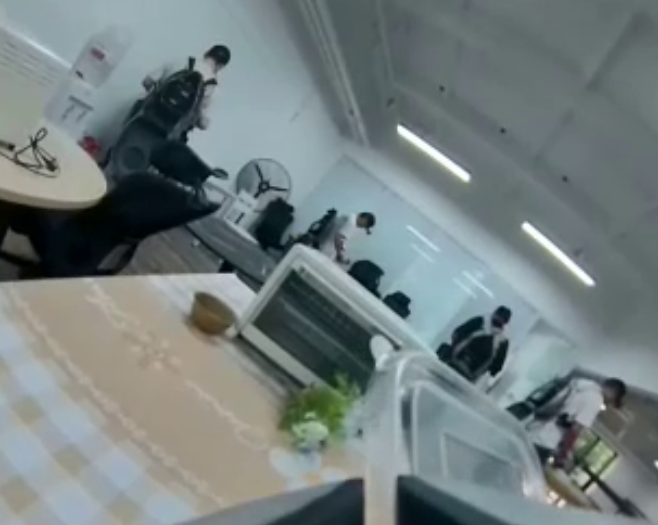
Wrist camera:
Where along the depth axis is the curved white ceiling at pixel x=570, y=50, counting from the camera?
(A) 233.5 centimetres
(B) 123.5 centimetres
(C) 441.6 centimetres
A

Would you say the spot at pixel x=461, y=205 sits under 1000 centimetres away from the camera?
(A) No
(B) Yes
B

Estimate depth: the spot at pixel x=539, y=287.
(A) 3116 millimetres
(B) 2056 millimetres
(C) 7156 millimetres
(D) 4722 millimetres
D

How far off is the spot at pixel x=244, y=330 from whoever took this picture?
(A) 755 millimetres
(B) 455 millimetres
A

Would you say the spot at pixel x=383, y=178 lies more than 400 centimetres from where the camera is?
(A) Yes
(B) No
A

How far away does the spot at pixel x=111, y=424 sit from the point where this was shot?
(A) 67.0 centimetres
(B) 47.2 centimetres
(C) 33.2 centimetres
C

